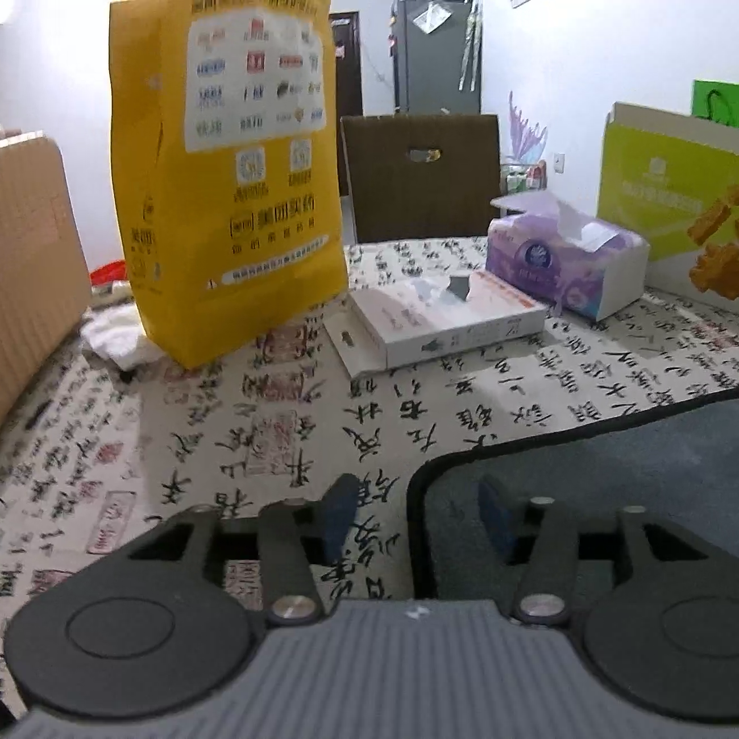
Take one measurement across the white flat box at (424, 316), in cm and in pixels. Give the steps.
Actual span: about 15.6 cm
Edge pixels: (331, 340), (521, 292)
Span in the image = sqrt((521 - 331)^2 + (340 - 292)^2) = 196 px
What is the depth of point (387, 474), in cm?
21.2
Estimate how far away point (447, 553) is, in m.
0.166
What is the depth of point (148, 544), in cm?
7.2
